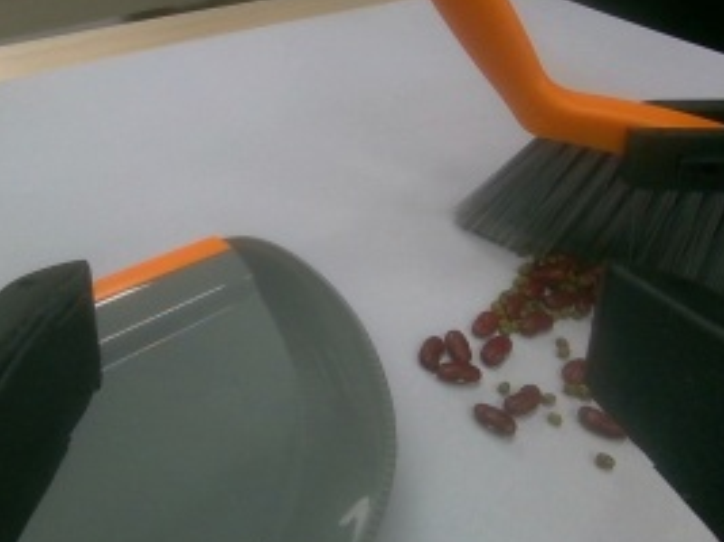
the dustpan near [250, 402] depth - 19.8 centimetres
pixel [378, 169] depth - 32.5 centimetres
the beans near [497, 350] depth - 23.8 centimetres
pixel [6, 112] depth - 30.5 centimetres
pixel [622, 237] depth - 30.6 centimetres
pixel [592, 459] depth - 21.2 centimetres
